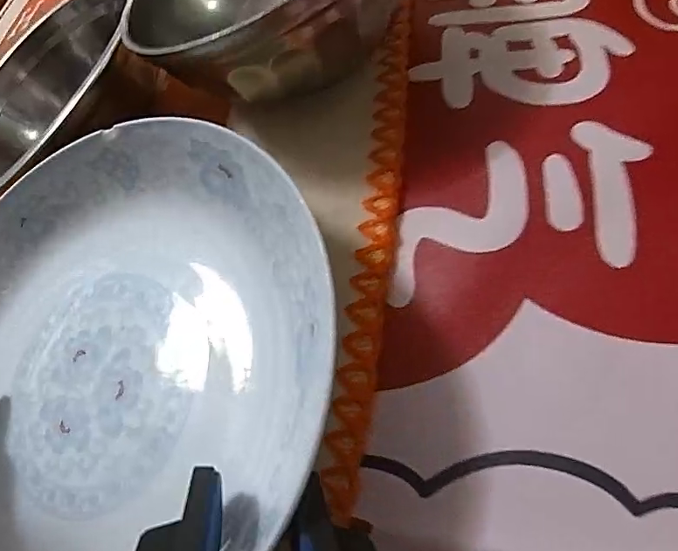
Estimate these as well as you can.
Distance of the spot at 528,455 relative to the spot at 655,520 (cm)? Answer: Straight line: 3.7 centimetres.
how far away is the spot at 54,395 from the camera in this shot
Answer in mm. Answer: I'd estimate 162 millimetres.
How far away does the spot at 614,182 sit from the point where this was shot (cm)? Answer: Maybe 13.9 centimetres.
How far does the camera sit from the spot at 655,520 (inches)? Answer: I'd estimate 3.9 inches.
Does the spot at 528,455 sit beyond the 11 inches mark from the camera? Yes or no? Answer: No
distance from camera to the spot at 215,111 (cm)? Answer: About 22.0 centimetres.
